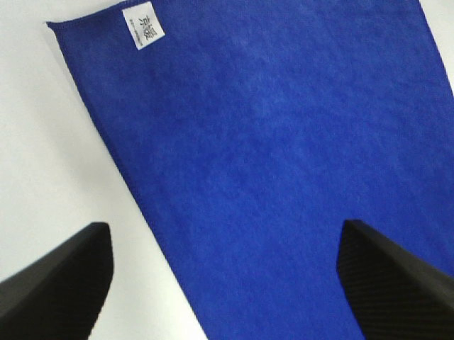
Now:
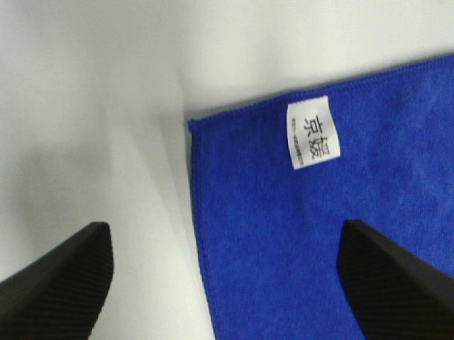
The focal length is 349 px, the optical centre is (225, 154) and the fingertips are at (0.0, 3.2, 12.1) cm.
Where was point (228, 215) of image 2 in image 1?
[104, 88]
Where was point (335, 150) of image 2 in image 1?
[160, 31]
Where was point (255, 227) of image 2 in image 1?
[126, 94]
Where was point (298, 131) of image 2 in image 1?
[136, 27]
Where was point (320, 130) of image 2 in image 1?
[149, 22]
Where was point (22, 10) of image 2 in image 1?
out of view
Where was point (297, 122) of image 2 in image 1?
[134, 21]
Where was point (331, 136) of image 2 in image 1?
[155, 23]
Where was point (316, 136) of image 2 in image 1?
[146, 26]
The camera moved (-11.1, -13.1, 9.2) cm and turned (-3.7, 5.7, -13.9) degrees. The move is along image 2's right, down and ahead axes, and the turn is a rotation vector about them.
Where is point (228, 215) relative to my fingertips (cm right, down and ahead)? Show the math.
Same point in image 1: (104, 88)
Lens distortion: small
Corrected for the turn = (104, 88) rotated by (3.7, -5.7, 13.9) degrees = (85, 28)
Disparity in y = 28 - 215 = -187 px
Pixels from centre = 28 - 154 = -126 px
Depth = (focal length · move down - pixels from centre · move ahead) / disparity = (349 · (-13.1) - (-126) · 9.2) / (-187) = (-4571.9 - (-1159.2)) / (-187) = -3412.7 / (-187) = 18.2 cm
Right of the camera = (x - centre x) · depth / focal length = (228 - 225) · 18.2 / 349 = 0.2 cm
Down from the camera = (y - centre y) · depth / focal length = (215 - 154) · 18.2 / 349 = 3.2 cm
Offset = (right, down, depth) - fingertips = (0.2, 3.2, 18.2) - (0.0, 3.2, 12.1) = (0.2, 0.0, 6.1) cm
If I closed now, would that point be between the fingertips? no
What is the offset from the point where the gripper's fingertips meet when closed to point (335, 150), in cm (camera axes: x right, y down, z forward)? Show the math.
Same point in image 1: (160, 31)
Lens distortion: small
Corrected for the turn = (160, 31) rotated by (3.7, -5.7, 13.9) degrees = (157, -15)
Disparity in x = 157 - 335 = -178 px
Pixels from centre = 157 - 225 = -68 px
Depth = (focal length · move right - pixels from centre · move ahead) / disparity = (349 · (-11.1) - (-68) · 9.2) / (-178) = (-3873.9 - (-625.6)) / (-178) = -3248.3 / (-178) = 18.2 cm
Right of the camera = (x - centre x) · depth / focal length = (335 - 225) · 18.2 / 349 = 5.7 cm
Down from the camera = (y - centre y) · depth / focal length = (150 - 154) · 18.2 / 349 = -0.2 cm
Offset = (right, down, depth) - fingertips = (5.7, -0.2, 18.2) - (0.0, 3.2, 12.1) = (5.7, -3.4, 6.1) cm
If I closed now, would that point be between the fingertips? no
